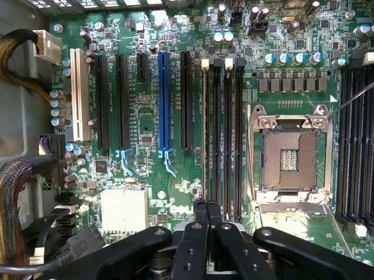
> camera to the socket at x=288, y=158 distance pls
about 8.4 inches
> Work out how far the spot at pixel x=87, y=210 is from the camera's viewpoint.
about 9.3 inches
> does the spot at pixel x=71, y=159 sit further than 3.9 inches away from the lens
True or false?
true
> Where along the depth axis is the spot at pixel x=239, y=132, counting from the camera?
about 8.4 inches
